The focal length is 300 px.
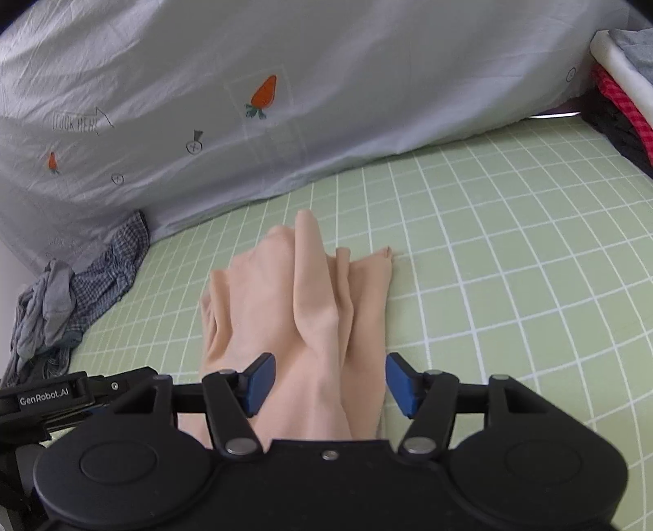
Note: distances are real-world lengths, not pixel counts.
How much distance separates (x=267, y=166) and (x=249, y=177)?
0.129 ft

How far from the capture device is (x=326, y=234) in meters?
0.355

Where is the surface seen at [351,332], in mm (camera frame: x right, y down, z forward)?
(15, 40, 251)

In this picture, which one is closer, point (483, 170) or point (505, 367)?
point (505, 367)

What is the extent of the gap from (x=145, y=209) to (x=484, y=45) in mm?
639

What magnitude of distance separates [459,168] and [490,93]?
0.378 feet

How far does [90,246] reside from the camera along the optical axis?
615mm

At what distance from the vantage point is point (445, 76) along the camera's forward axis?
29.8 cm

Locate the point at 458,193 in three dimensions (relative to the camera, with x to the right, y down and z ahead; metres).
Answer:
(0.142, -0.102, 0.315)

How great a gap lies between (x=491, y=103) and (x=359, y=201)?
0.224 meters

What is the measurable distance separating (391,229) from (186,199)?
15.09 inches

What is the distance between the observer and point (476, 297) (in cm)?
23.4

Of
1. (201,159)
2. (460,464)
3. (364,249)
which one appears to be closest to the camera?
(460,464)

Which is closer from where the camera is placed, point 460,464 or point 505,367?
point 460,464

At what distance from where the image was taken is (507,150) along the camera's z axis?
32.9 centimetres

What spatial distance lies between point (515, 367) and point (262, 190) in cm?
42.6

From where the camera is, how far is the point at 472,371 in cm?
20.0

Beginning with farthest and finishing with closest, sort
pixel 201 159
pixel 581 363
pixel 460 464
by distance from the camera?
pixel 201 159
pixel 581 363
pixel 460 464

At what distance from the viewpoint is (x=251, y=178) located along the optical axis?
45.6 centimetres

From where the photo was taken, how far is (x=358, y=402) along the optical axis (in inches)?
8.36

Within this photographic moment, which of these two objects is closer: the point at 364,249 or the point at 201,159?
the point at 364,249

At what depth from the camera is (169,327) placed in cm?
36.9

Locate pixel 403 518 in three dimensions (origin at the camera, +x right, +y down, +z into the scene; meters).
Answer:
(0.011, 0.038, 0.038)
